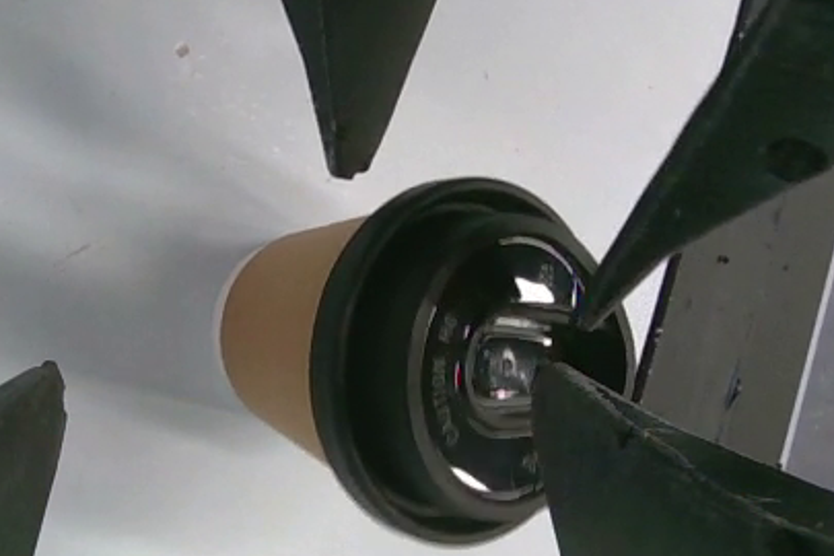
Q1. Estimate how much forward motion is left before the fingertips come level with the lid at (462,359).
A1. 2.1 cm

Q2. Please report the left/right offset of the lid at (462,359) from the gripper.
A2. 3.7 cm right

